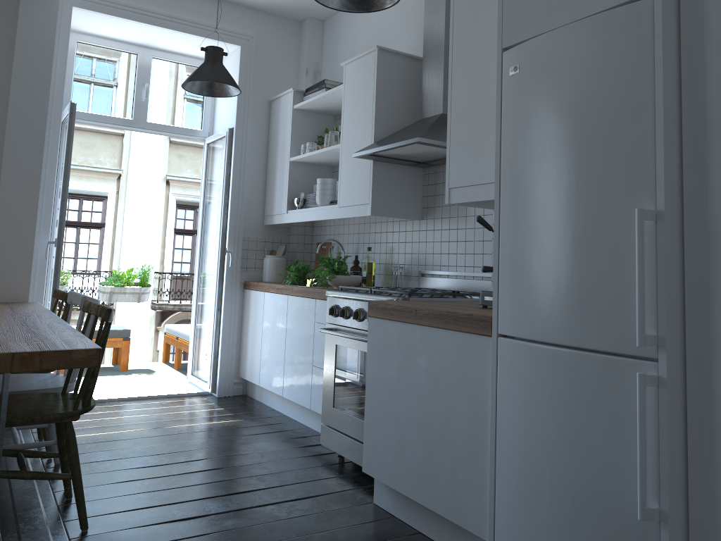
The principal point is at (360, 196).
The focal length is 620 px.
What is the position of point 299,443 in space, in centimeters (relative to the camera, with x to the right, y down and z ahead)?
(-35, 142, 358)

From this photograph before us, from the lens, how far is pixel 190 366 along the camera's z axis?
504 cm

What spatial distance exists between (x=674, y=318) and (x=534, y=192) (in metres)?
0.56

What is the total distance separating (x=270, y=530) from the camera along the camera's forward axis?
7.86ft

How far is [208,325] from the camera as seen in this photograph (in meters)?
13.8

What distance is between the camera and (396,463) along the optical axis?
98.4 inches

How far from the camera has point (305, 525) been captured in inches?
96.7

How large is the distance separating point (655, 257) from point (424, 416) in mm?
1140

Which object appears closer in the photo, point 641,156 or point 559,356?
point 641,156

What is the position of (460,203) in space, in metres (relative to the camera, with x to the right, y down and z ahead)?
(0.47, 0.03, 2.91)

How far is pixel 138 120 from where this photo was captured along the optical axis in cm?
502

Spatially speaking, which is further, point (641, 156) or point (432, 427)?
point (432, 427)

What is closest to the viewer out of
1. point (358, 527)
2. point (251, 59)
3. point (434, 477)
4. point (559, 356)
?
point (559, 356)

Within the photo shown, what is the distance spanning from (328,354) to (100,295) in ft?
10.9

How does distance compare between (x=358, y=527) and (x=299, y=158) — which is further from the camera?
(x=299, y=158)

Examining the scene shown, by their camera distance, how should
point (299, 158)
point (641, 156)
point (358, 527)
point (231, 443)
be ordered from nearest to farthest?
point (641, 156) → point (358, 527) → point (231, 443) → point (299, 158)

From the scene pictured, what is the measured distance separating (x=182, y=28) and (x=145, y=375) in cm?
299

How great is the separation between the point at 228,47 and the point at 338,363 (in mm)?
2891

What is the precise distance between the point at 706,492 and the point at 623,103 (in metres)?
1.02

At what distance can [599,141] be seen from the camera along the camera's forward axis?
180cm

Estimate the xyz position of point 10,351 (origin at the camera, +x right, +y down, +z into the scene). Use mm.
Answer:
(-1107, 488, 1960)

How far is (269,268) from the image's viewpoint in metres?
4.83

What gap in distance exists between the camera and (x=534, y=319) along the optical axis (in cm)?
194
